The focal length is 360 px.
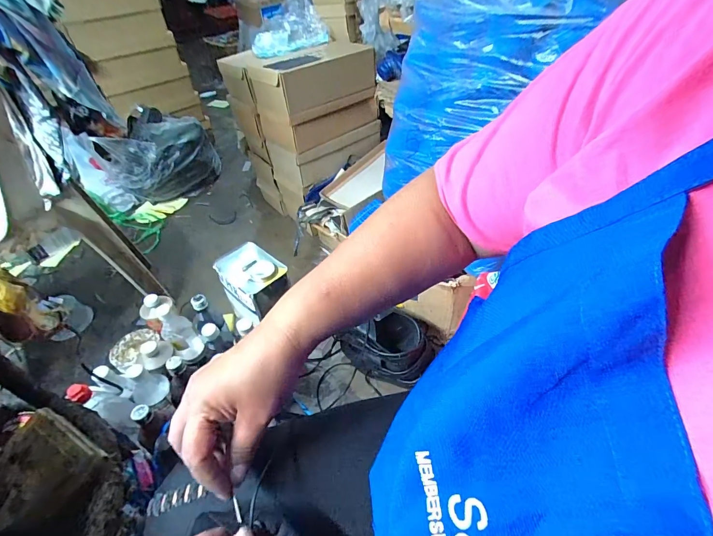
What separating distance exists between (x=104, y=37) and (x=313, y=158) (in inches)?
41.20

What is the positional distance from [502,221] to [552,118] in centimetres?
7.7

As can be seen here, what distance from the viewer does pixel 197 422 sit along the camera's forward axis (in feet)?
0.83

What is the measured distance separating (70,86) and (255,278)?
1.538 feet

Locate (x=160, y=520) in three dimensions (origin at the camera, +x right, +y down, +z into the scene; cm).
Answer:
(-16.2, 20.9, 30.0)

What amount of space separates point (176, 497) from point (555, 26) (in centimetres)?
73.3

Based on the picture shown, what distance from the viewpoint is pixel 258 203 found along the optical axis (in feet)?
4.39

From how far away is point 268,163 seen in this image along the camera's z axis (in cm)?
117.2

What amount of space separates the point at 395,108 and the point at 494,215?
2.032ft

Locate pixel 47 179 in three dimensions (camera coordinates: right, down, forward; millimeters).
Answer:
(-622, -177, 728)

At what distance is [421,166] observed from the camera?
77.1 centimetres

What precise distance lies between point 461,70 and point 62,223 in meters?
0.82

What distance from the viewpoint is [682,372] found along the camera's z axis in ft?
0.44

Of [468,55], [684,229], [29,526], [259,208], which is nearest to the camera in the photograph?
[684,229]

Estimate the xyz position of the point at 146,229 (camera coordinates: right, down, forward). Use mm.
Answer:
(-737, -135, 1267)

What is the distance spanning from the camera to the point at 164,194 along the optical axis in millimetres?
1358

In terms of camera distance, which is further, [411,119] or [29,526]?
[411,119]

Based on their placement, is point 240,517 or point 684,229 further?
point 240,517

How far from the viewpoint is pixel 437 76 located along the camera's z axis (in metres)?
0.68

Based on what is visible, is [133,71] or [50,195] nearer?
[50,195]

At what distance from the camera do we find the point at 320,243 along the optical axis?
46.74 inches

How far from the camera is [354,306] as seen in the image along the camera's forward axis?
0.968 feet

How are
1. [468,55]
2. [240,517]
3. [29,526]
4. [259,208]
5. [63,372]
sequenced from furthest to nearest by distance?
[259,208] → [63,372] → [468,55] → [29,526] → [240,517]
